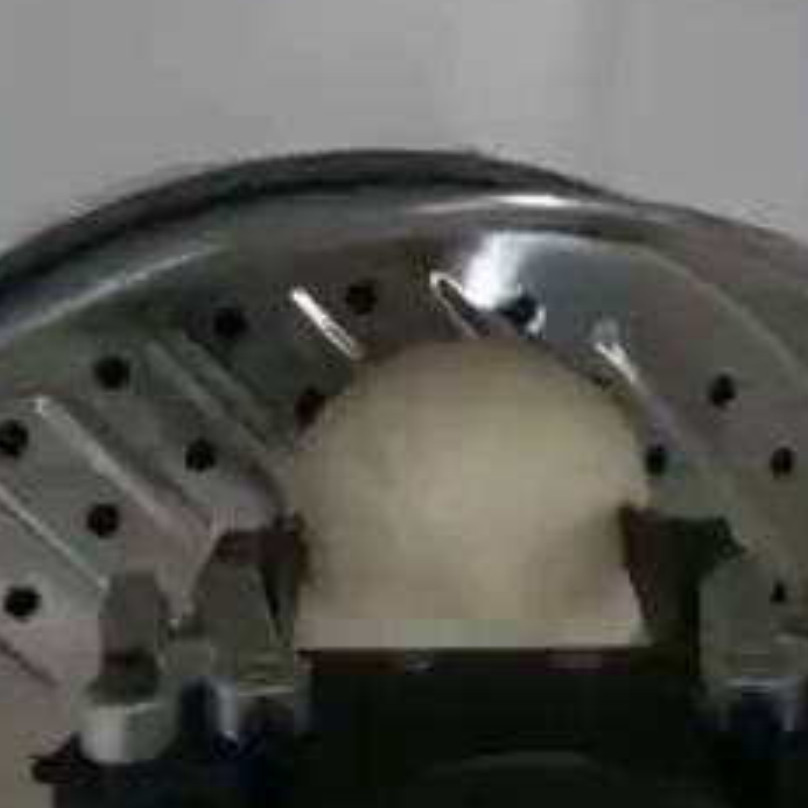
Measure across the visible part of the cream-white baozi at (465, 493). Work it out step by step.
Real size ≈ 6.6 cm
Endpoints: (292, 496), (649, 491)
Apparent size = √((649 - 292)² + (496 - 491)²) = 357 px
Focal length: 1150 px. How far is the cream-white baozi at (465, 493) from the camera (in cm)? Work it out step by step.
Depth = focal length × real size / apparent size = 1150 × 6.6 / 357 = 21.3 cm
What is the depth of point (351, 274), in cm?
23.3
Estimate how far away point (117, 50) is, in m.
0.358
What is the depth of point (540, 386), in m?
0.213
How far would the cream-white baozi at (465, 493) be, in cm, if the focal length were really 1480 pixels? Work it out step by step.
Depth = focal length × real size / apparent size = 1480 × 6.6 / 357 = 27.4 cm
